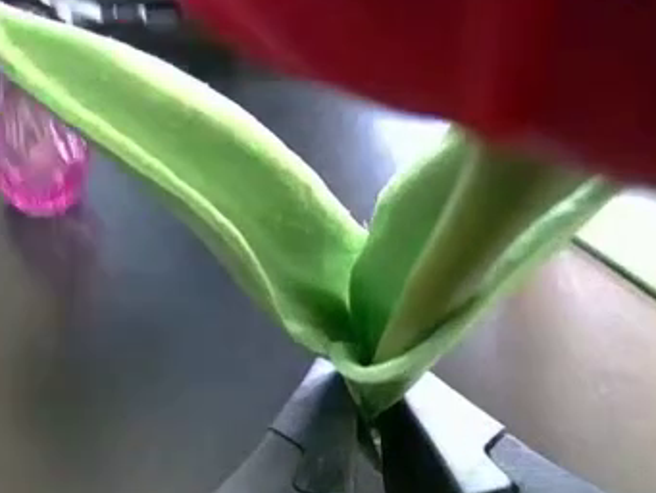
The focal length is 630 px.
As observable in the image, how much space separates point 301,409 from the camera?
0.080 m

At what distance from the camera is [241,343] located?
1.122 feet

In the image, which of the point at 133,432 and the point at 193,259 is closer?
the point at 133,432

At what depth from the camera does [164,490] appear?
279 mm

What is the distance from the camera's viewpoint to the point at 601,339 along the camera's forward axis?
0.389m

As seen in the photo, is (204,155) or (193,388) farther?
(193,388)

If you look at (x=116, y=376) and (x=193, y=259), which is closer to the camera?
(x=116, y=376)

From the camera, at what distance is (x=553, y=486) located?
62 mm

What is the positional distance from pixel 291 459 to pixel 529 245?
0.135 feet

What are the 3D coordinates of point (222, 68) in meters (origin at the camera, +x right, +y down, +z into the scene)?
(-0.088, -0.147, 0.525)

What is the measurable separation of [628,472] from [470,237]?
308mm

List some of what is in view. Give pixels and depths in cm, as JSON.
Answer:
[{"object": "red bud", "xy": [564, 43], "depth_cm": 5.9}]

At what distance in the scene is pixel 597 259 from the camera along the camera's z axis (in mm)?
443

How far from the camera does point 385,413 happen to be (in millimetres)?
89

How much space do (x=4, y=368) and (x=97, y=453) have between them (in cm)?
6.8

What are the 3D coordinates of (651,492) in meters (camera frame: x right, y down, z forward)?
(0.169, 0.128, 0.321)

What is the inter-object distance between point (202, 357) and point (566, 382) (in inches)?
8.22

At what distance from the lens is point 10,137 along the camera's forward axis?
1.126 ft
